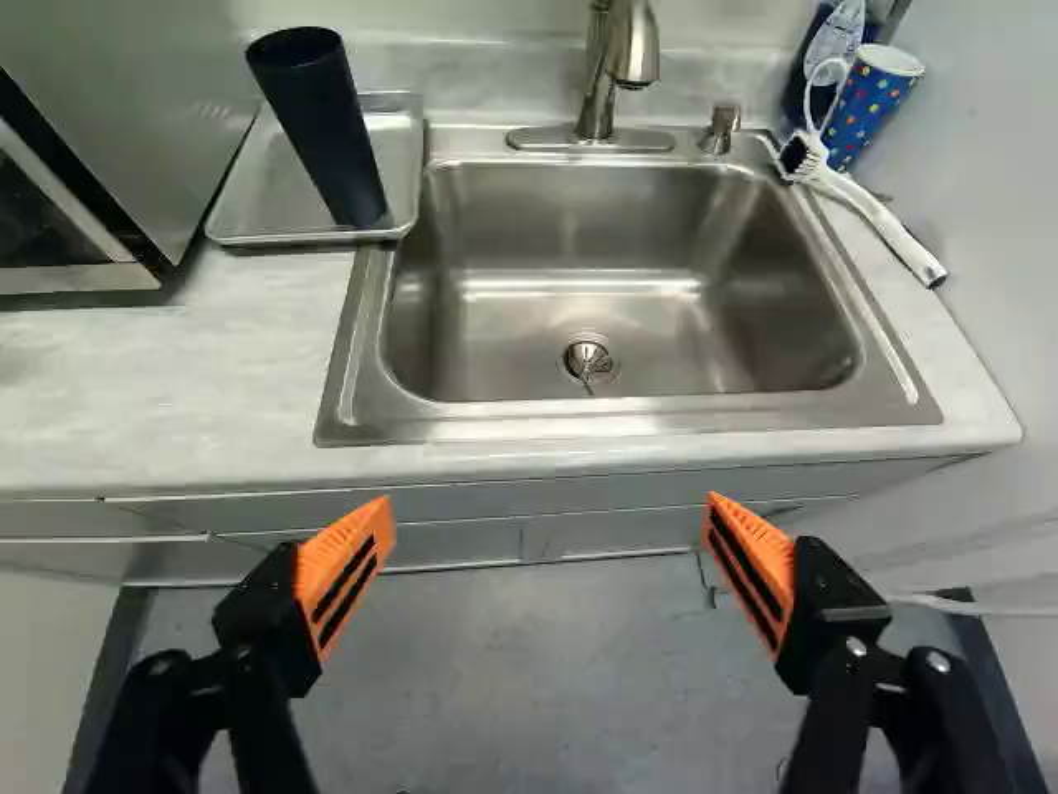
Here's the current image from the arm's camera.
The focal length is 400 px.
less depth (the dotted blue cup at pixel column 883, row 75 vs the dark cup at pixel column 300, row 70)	dark cup
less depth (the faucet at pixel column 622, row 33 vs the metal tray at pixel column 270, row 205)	faucet
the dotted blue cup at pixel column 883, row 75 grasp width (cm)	7.2
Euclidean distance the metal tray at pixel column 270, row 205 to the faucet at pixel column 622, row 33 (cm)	45.3
